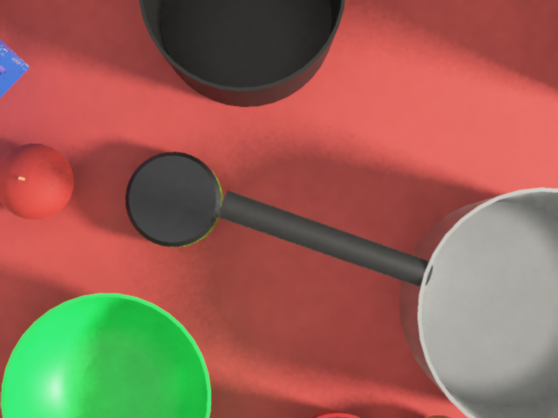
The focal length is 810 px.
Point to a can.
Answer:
(173, 199)

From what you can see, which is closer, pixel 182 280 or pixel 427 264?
pixel 427 264

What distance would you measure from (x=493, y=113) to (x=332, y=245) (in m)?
0.238

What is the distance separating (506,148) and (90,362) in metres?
0.432

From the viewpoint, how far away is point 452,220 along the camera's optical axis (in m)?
0.669

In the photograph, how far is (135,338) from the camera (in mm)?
740

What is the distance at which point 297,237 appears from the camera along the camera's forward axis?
61.7 centimetres

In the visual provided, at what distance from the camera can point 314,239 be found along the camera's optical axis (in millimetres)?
619

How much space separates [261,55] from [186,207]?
16.1 centimetres

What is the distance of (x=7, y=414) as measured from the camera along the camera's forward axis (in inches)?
26.65

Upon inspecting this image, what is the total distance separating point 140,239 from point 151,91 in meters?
0.137

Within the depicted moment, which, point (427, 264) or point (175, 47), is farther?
point (175, 47)

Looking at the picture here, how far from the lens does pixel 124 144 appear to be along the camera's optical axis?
2.470 feet

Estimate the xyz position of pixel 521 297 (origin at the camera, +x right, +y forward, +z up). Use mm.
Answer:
(223, 745, -81)

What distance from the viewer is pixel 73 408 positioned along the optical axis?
73.6 cm

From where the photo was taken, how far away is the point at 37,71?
755 millimetres

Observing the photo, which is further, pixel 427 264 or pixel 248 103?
pixel 248 103

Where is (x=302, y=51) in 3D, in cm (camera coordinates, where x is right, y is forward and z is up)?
(2.2, 75.3, 14.6)
